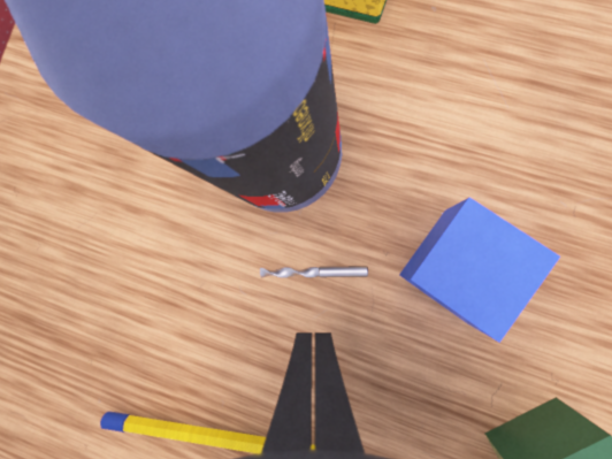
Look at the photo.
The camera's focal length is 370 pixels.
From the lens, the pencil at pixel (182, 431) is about 198 mm away.
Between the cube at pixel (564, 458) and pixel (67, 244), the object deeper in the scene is pixel (67, 244).
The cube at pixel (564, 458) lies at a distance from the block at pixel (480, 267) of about 81 mm.
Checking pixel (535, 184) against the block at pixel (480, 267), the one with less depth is the block at pixel (480, 267).
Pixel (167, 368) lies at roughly 211 mm from the camera.
